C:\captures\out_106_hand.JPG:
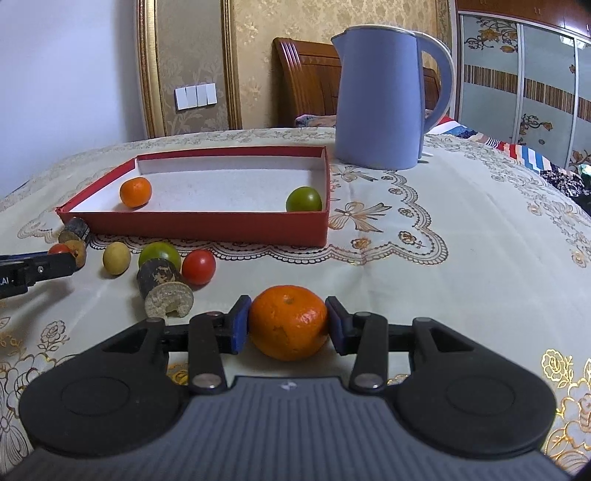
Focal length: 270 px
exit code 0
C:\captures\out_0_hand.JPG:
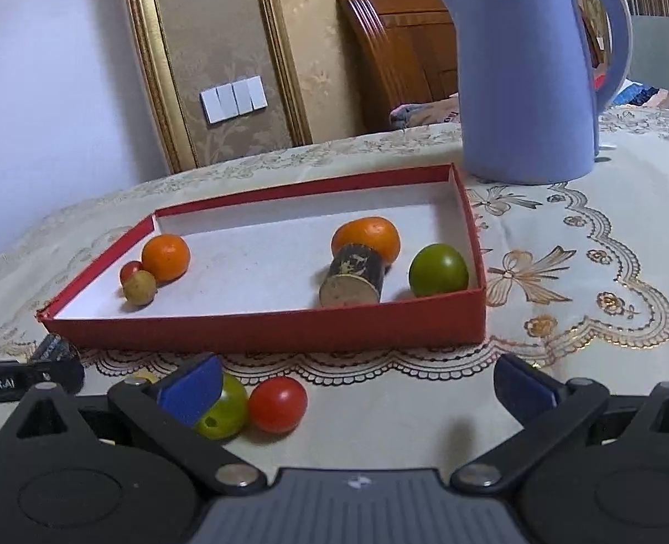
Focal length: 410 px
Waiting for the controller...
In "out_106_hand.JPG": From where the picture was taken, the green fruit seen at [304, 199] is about 9.8 inches away.
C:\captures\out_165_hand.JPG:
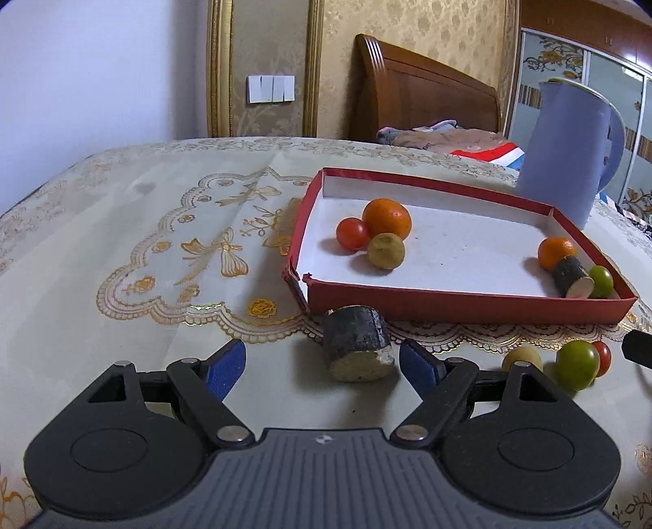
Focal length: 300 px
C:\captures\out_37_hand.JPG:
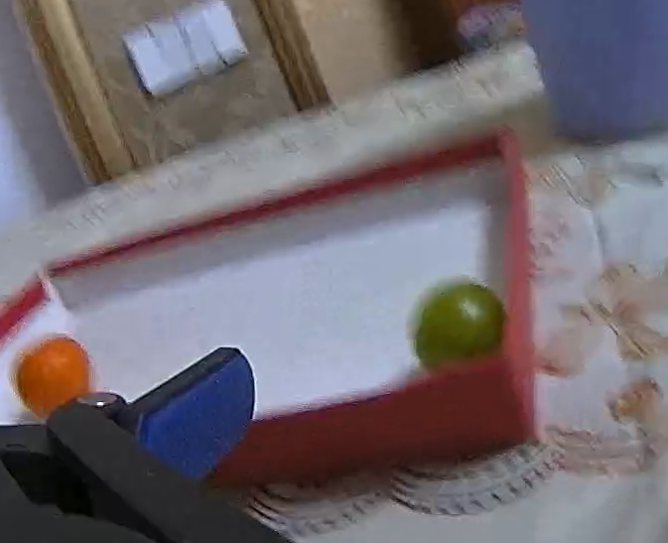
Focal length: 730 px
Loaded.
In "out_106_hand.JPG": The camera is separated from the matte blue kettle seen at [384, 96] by 14.1 inches.
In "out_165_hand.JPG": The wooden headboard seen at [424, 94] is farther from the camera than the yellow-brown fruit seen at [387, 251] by 41.7 inches.
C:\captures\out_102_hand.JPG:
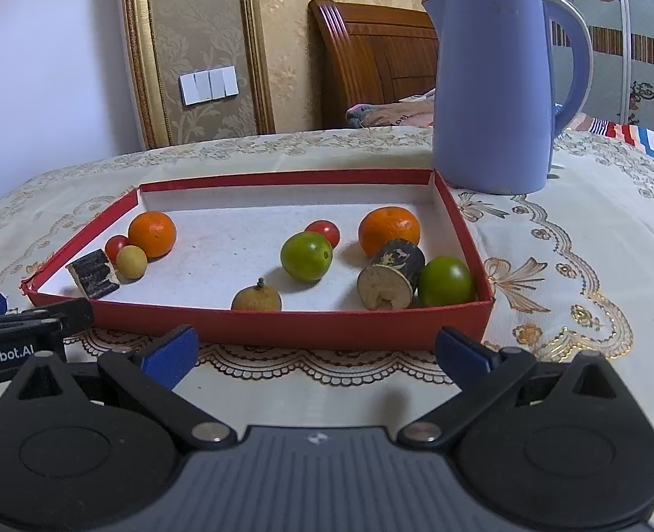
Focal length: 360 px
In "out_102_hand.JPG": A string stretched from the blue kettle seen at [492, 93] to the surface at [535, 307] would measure 9.2 inches.
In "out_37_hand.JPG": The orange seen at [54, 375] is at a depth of 13.5 inches.
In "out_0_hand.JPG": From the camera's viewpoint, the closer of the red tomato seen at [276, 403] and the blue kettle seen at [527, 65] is the red tomato.
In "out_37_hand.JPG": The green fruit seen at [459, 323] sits 9.4 inches from the camera.
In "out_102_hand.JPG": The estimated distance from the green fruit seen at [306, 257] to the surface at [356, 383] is 3.6 inches.
